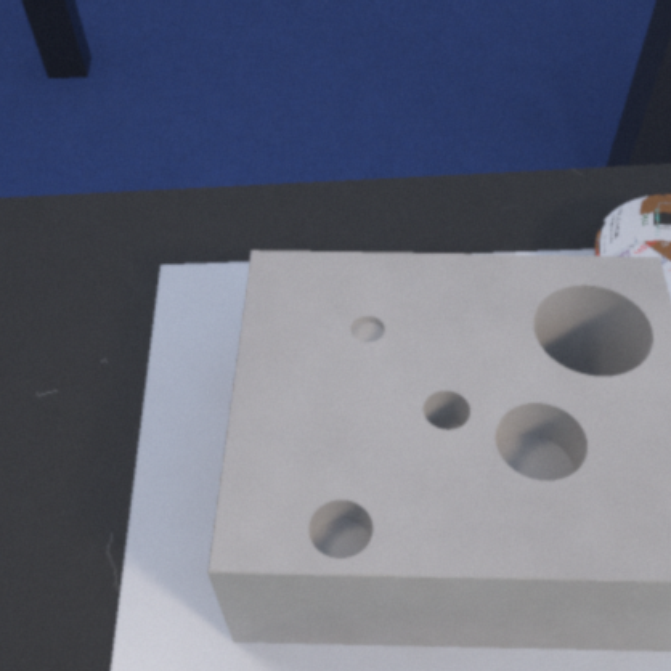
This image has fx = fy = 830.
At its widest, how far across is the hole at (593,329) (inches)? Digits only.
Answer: 1.8
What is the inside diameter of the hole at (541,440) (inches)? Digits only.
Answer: 1.2
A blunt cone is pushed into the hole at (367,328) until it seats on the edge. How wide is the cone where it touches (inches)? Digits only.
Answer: 0.5
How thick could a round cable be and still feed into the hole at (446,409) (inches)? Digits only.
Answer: 0.7
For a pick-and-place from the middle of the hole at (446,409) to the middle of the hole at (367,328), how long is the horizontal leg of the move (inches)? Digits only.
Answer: 1.8
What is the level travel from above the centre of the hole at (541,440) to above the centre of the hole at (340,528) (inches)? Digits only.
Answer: 3.0
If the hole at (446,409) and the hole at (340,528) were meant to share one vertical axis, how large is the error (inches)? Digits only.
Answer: 2.3
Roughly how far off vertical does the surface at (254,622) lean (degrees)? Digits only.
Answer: 0
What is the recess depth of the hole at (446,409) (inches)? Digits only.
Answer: 0.7
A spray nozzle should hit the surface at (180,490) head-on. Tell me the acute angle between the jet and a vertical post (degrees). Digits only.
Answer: 0
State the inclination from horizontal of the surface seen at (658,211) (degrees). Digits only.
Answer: 78
